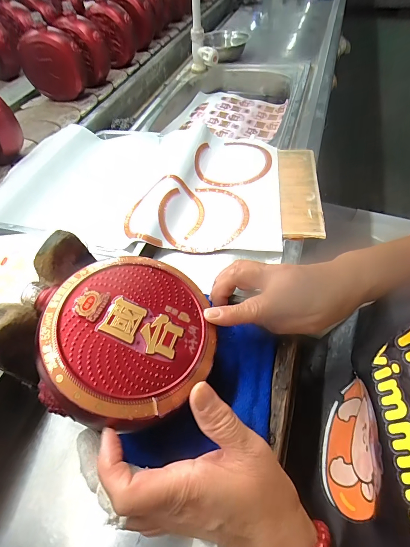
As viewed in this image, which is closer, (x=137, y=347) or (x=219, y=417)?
(x=219, y=417)

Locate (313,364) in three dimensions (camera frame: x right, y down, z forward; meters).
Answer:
(0.131, 0.110, 0.362)

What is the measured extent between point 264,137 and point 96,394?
0.741 m

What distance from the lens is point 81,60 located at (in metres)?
0.706

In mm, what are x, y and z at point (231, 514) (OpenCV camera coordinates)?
(16, 143, 178)

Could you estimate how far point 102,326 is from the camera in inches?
8.71

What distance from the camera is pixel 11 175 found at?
21.67 inches

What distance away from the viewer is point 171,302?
0.250 metres

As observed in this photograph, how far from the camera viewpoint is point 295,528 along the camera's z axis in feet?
0.597

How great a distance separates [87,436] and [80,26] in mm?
873

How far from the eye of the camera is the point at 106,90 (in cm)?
77.1

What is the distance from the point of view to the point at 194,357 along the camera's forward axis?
9.05 inches

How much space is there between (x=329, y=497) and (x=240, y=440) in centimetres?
14.0

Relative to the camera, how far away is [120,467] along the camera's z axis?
0.590 ft

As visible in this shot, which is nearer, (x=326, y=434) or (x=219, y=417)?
(x=219, y=417)

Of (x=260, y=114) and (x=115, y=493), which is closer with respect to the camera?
(x=115, y=493)

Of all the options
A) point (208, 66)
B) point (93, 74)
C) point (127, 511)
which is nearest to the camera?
point (127, 511)

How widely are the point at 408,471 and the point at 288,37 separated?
1.261 m

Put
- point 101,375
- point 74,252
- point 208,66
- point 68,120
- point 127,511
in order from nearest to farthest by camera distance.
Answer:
point 127,511
point 101,375
point 74,252
point 68,120
point 208,66

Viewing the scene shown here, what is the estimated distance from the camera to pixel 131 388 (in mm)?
206

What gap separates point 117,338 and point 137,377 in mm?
31

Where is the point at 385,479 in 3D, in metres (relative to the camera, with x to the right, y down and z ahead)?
(0.121, 0.138, 0.201)

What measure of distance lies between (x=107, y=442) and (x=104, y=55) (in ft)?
2.819
